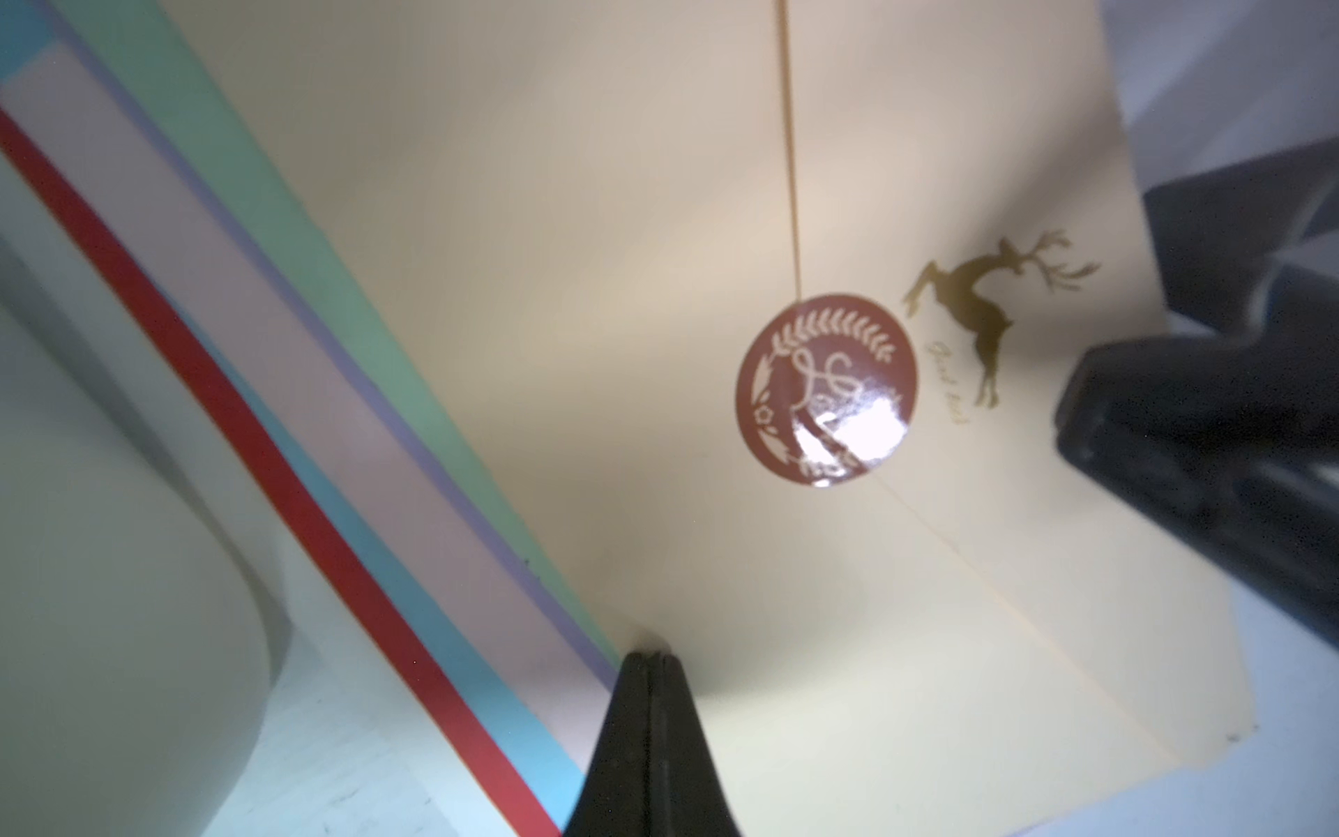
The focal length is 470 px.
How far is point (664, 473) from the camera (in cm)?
8.6
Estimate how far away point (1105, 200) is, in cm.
7.3
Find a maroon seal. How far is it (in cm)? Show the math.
Location: (825, 393)
Endpoints: (737, 419), (914, 360)
Size in the image = sqrt((914 - 737)^2 + (419 - 360)^2) = 187 px
True size ≈ 3.1 cm
Depth = focal length * true size / size in the image = 470 * 3.1 / 187 = 7.8 cm
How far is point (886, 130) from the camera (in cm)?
7.0
